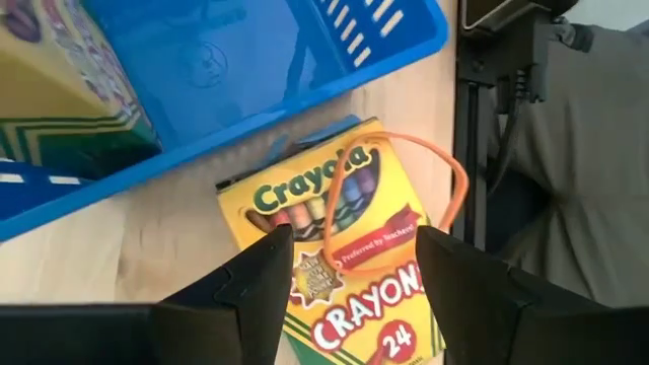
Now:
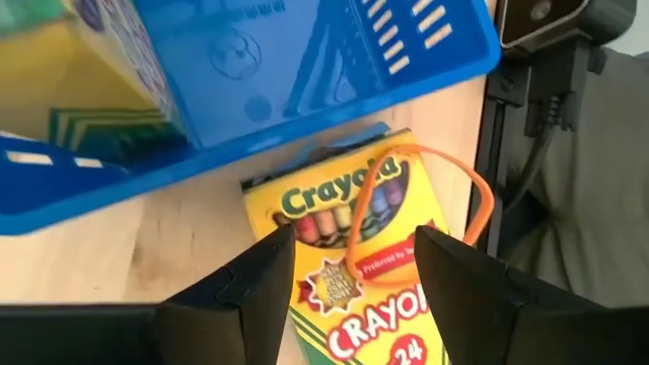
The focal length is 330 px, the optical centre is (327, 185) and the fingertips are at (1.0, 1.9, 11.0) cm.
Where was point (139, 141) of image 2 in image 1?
[107, 152]
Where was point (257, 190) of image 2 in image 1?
[228, 190]
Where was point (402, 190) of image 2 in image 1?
[374, 177]
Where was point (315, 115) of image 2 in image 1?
[282, 105]
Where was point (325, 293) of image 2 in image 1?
[305, 286]
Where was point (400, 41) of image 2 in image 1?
[359, 33]
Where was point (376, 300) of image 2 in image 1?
[358, 289]
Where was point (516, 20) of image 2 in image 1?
[477, 2]
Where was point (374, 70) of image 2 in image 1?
[341, 64]
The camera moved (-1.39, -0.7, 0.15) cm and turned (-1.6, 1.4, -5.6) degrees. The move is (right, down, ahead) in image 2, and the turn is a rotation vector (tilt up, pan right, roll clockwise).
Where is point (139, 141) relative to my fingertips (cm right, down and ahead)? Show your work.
Same point in image 1: (107, 152)
Lens distortion: small
With the camera's turn undone = (107, 152) rotated by (1.6, -1.4, 5.6) degrees = (99, 120)
Disparity in x = 99 − 139 = -40 px
Pixels from centre = 99 − 327 = -228 px
Depth = (focal length × move right − pixels from centre × move ahead) ÷ disparity = (330 × (-1.39) − (-228) × 0.15) ÷ (-40) = (-458.7 − (-34.2)) ÷ (-40) = -424.5 ÷ (-40) = 10.6 cm
Right of the camera = (x − centre x) × depth ÷ focal length = (139 − 327) × 10.6 ÷ 330 = -6.0 cm
Down from the camera = (y − centre y) × depth ÷ focal length = (141 − 185) × 10.6 ÷ 330 = -1.4 cm
Offset = (right, down, depth) − fingertips = (-6.0, -1.4, 10.6) − (1.0, 1.9, 11.0) = (-7.0, -3.3, -0.4) cm
Between the fingers? no
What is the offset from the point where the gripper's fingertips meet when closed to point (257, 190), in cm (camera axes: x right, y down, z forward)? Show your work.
Same point in image 1: (228, 190)
Lens distortion: small
With the camera's turn undone = (228, 190) rotated by (1.6, -1.4, 5.6) degrees = (220, 171)
Disparity in x = 220 − 257 = -37 px
Pixels from centre = 220 − 327 = -107 px
Depth = (focal length × move right − pixels from centre × move ahead) ÷ disparity = (330 × (-1.39) − (-107) × 0.15) ÷ (-37) = (-458.7 − (-16.05)) ÷ (-37) = -442.65 ÷ (-37) = 12.0 cm
Right of the camera = (x − centre x) × depth ÷ focal length = (257 − 327) × 12.0 ÷ 330 = -2.5 cm
Down from the camera = (y − centre y) × depth ÷ focal length = (190 − 185) × 12.0 ÷ 330 = 0.2 cm
Offset = (right, down, depth) − fingertips = (-2.5, 0.2, 12.0) − (1.0, 1.9, 11.0) = (-3.5, -1.7, 1.0) cm
Between the fingers? no
